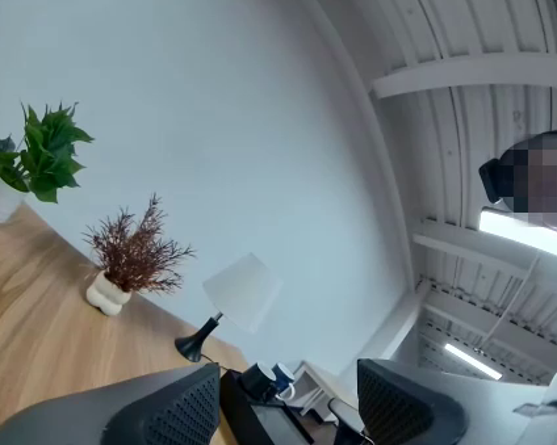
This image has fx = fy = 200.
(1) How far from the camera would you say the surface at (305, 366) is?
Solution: 1.62 m
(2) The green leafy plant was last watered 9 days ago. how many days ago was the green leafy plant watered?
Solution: It was last watered 9 days ago.
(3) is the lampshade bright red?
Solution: no, it's white
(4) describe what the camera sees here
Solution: A tilted wide-angle view of a wooden table with plants, a lamp and mugs against a pale wall, with dark gripper fingers at the bottom and a white beamed ceiling on the right.
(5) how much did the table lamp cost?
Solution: can't tell from the photo
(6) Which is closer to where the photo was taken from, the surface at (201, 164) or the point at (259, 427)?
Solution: The point at (259, 427)
